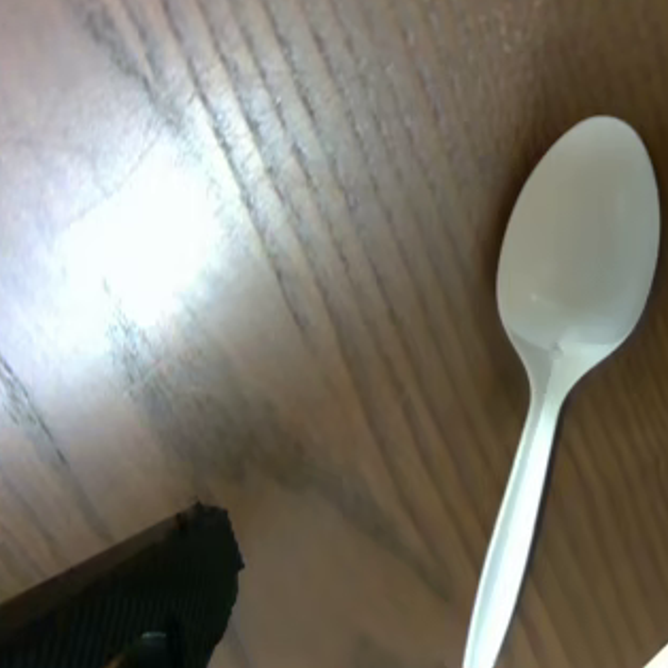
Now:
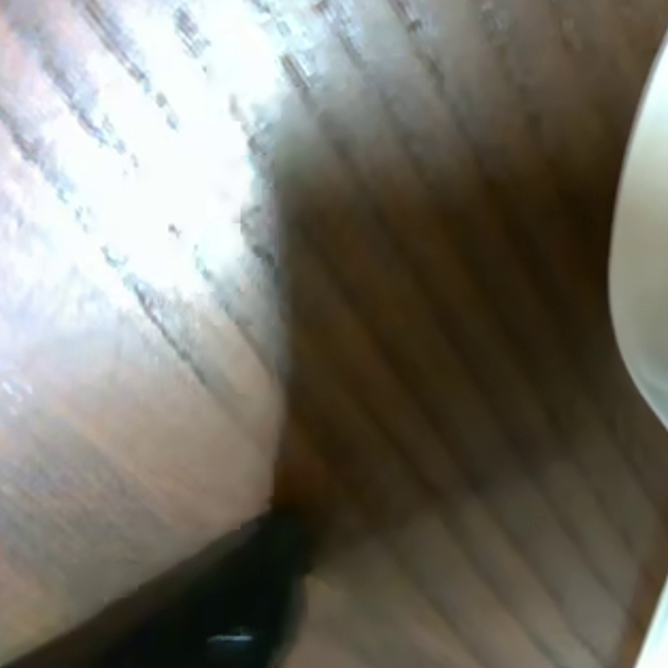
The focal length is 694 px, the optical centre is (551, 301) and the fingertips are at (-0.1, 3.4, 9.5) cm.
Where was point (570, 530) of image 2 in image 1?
[471, 427]
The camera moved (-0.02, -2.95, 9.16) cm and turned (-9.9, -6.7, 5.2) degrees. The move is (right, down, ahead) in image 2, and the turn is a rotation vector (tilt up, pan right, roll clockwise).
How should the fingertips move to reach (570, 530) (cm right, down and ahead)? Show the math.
Match in image 1: (471, 427)
Lens distortion: small
Corrected for the turn = (471, 427) rotated by (9.9, 6.7, -5.2) degrees = (559, 308)
Disparity in y = 308 - 530 = -222 px
Pixels from centre = 308 - 301 = 7 px
Depth = (focal length · move down - pixels from centre · move ahead) / disparity = (694 · (-2.95) - 7 · 9.16) / (-222) = (-2047.3 - 64.12) / (-222) = -2111.42 / (-222) = 9.5 cm
Right of the camera = (x - centre x) · depth / focal length = (570 - 551) · 9.5 / 694 = 0.3 cm
Down from the camera = (y - centre y) · depth / focal length = (530 - 301) · 9.5 / 694 = 3.1 cm
From the fingertips = (right, down, depth) - fingertips = (0.3, 3.1, 9.5) - (-0.1, 3.4, 9.5) = (0.4, -0.3, 0.0) cm
Is that point where the fingertips would close? yes
